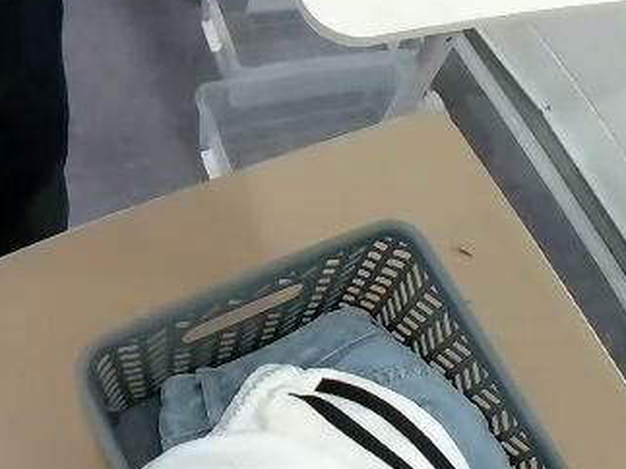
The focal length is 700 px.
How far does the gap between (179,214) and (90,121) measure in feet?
3.704

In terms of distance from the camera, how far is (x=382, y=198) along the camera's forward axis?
23.20 inches

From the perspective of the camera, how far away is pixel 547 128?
183.6 cm

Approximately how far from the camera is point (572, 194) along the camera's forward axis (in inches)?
69.94

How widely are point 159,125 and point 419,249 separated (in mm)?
1274

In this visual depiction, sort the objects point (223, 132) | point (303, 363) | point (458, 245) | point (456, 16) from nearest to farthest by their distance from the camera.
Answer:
point (303, 363) < point (458, 245) < point (456, 16) < point (223, 132)

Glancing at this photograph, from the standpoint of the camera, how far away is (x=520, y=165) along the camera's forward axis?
1826mm

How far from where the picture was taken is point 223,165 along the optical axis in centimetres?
147.9

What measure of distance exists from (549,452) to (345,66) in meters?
1.328

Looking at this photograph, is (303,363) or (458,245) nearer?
(303,363)

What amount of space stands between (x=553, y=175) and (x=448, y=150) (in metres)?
1.282

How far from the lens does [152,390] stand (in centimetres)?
45.2

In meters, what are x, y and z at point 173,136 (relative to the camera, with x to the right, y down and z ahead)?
(-0.325, -0.224, 1.588)

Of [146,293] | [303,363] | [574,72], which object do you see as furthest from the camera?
[574,72]

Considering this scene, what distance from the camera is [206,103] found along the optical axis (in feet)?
4.847

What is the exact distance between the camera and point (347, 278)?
1.525 ft

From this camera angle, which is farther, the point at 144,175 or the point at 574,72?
the point at 574,72

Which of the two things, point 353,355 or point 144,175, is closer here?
point 353,355

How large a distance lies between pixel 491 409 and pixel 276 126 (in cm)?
123.0

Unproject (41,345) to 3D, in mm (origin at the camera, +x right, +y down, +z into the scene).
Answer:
(-193, 76, 466)

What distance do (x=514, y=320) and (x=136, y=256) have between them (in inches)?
12.12

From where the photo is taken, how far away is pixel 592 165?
174.8 cm

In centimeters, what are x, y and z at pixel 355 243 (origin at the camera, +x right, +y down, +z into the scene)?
(2.5, 0.5, 42.0)
